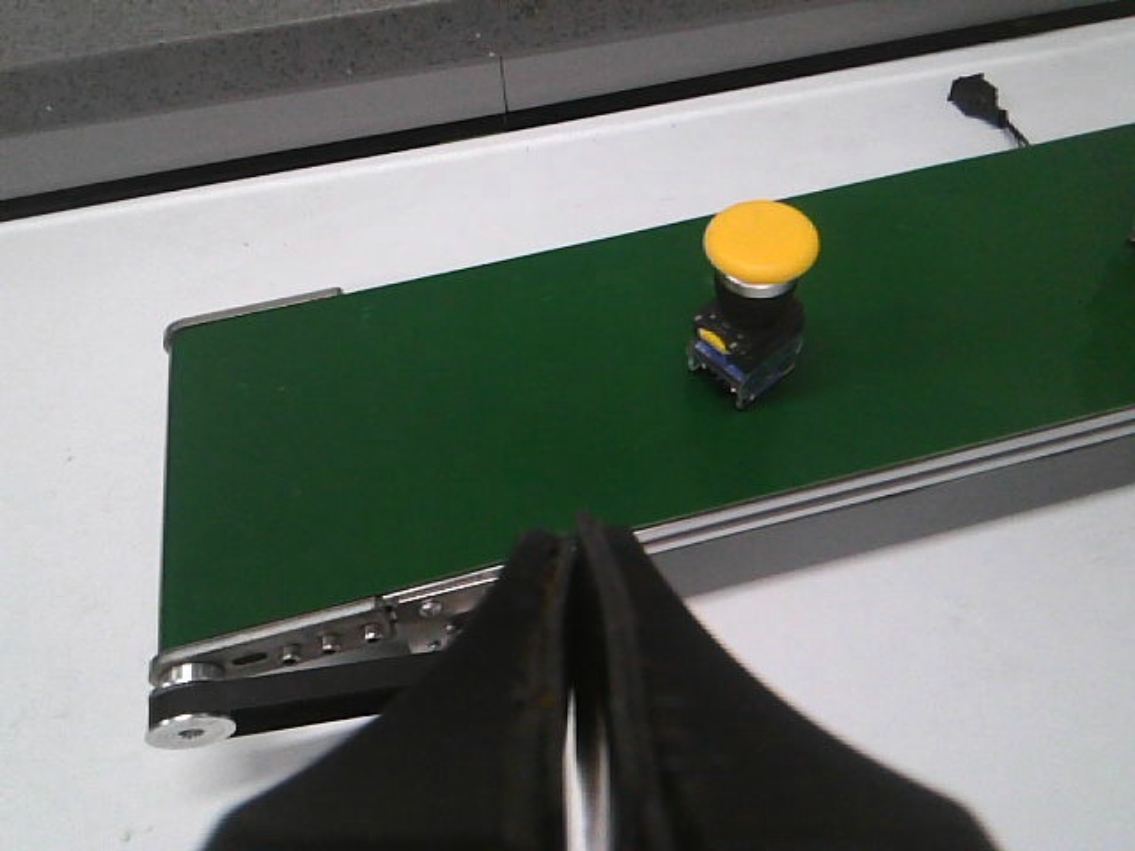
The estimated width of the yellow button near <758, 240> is 3.7 centimeters.
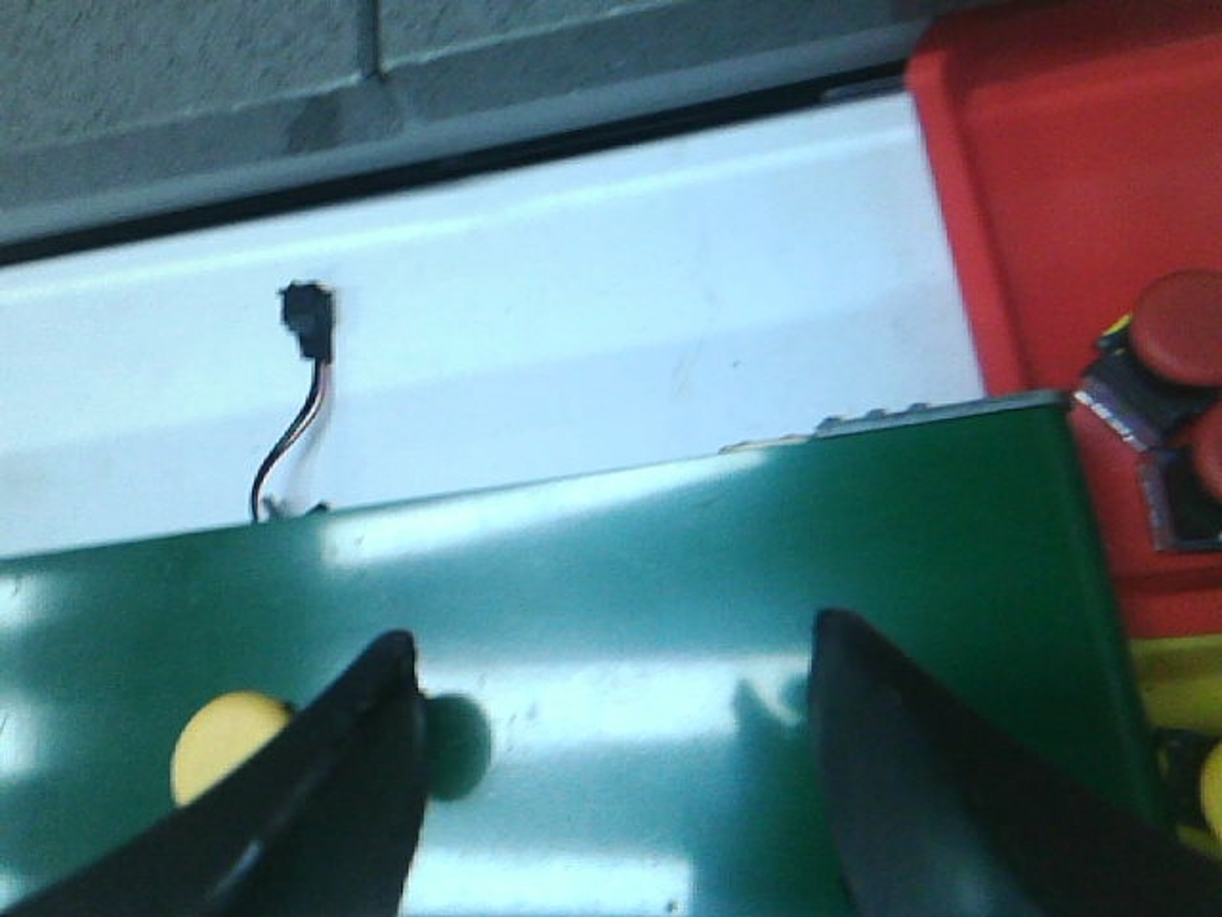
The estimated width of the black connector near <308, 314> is 2.2 centimeters.
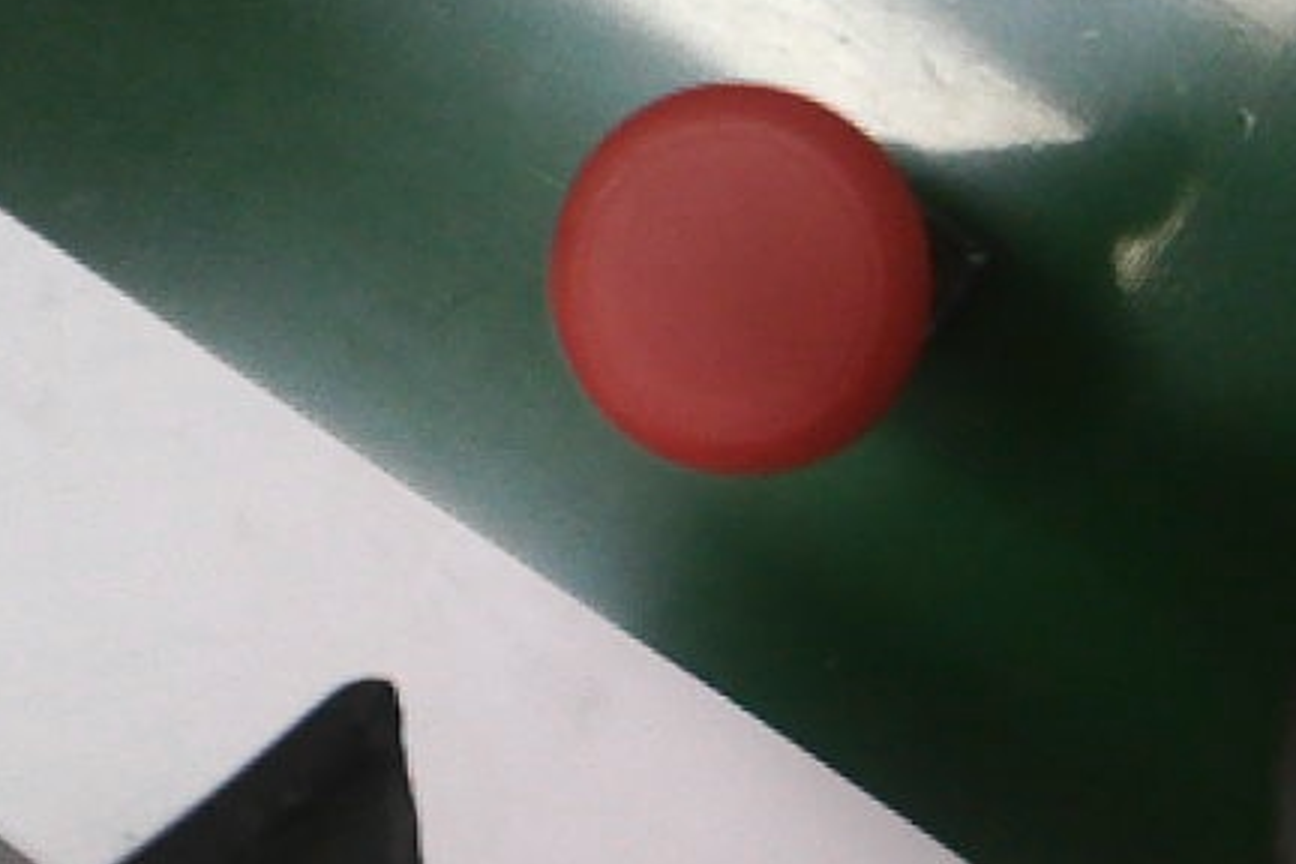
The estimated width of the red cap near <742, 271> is 3.2 centimeters.
